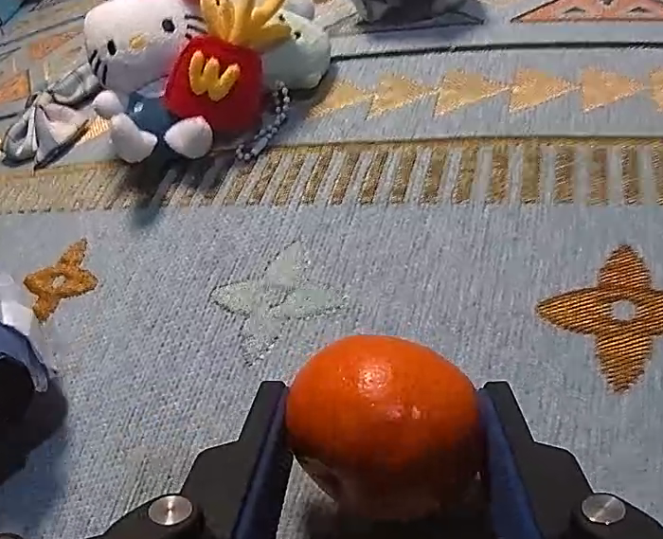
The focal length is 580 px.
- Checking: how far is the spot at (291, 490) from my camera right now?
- Around 139 millimetres.
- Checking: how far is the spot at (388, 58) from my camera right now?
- Around 241 millimetres.
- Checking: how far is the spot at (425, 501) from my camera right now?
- Around 102 millimetres.
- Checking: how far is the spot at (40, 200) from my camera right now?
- Around 263 millimetres.
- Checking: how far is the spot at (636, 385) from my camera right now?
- Around 126 millimetres.
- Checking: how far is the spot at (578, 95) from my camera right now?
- Around 192 millimetres.
